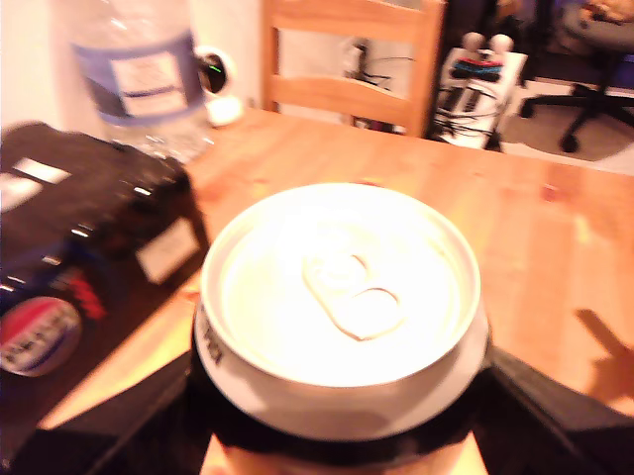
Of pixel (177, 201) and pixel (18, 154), pixel (177, 201) is lower.
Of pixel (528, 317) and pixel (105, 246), pixel (105, 246) is higher.
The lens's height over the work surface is 33.9 centimeters.
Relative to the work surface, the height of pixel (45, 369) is 4.3 centimeters.
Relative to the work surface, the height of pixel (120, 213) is 11.5 centimeters.
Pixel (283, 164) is 0.0 centimeters above the work surface.
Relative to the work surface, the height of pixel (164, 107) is 9.5 centimeters.
